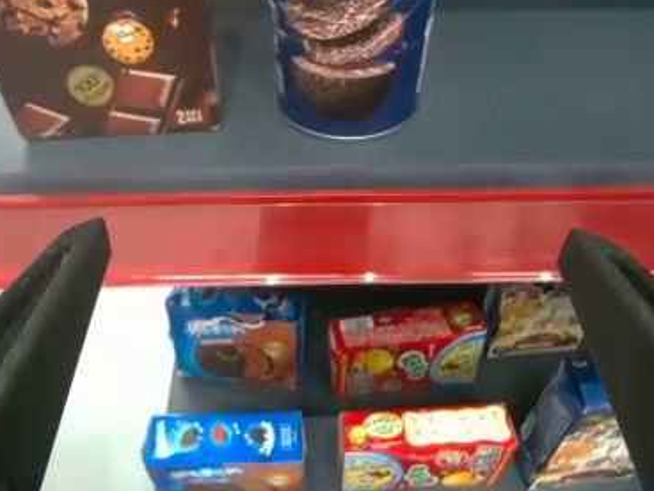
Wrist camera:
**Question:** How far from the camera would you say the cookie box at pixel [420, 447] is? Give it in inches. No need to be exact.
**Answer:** about 19 in

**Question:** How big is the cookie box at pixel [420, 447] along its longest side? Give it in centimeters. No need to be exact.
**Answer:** about 14 cm

